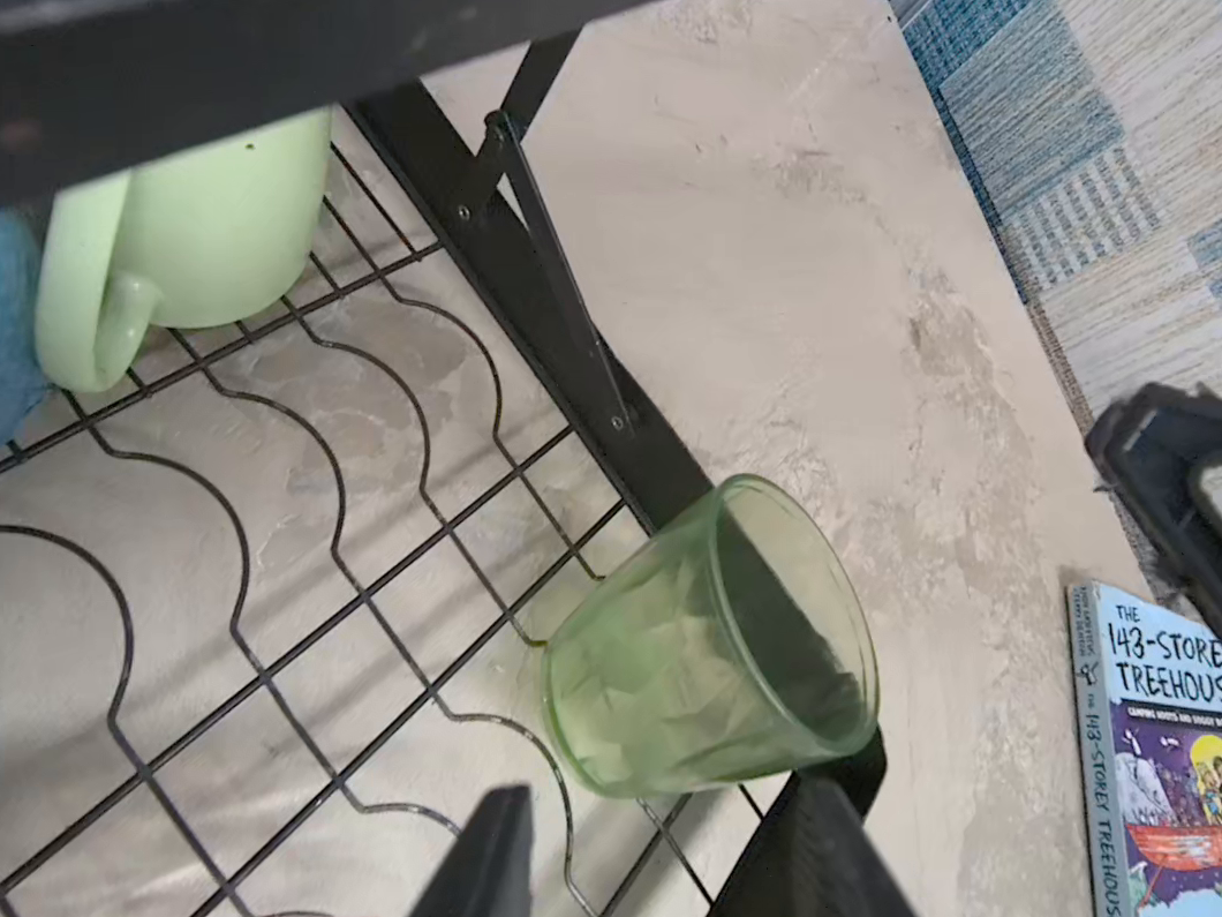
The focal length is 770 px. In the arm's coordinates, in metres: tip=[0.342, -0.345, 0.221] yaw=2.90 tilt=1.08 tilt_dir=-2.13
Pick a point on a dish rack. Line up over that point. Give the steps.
Dish rack: pixel (210, 708)
Going straight down, the gripper lands at: (357, 851)
Offset right in the image ~ -0.048 m
Offset up in the image ~ 0.033 m
Image right, in the arm's axes = (cos(yaw), sin(yaw)) = (cos(2.90), sin(2.90)) = (-0.971, 0.239)
Image up, in the arm's axes = (-sin(yaw), cos(yaw)) = (-0.239, -0.971)
Move = offset right * image right + offset up * image up = -0.048 * (-0.971, 0.239) + 0.033 * (-0.239, -0.971) = (0.039, -0.044) m
Goal = tip + move = (0.342, -0.345) + (0.039, -0.044) = (0.381, -0.389) m
Distance to move = sqrt(0.039**2 + (-0.044)**2) = 0.059 m
Lined up to begin with (within 0.02 m)? 0.059 >= 0.02, so no
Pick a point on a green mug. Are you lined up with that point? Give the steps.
Green mug: pixel (179, 242)
Going straight down, the gripper lands at: (357, 851)
Offset right in the image ~ -0.086 m
Offset up in the image ~ 0.134 m
Image right, in the arm's axes = (cos(yaw), sin(yaw)) = (cos(2.90), sin(2.90)) = (-0.971, 0.239)
Image up, in the arm's axes = (-sin(yaw), cos(yaw)) = (-0.239, -0.971)
Move = offset right * image right + offset up * image up = -0.086 * (-0.971, 0.239) + 0.134 * (-0.239, -0.971) = (0.051, -0.151) m
Goal = tip + move = (0.342, -0.345) + (0.051, -0.151) = (0.393, -0.496) m
Distance to move = sqrt(0.051**2 + (-0.151)**2) = 0.159 m
Lined up (within 0.02 m)? 0.159 >= 0.02, so no
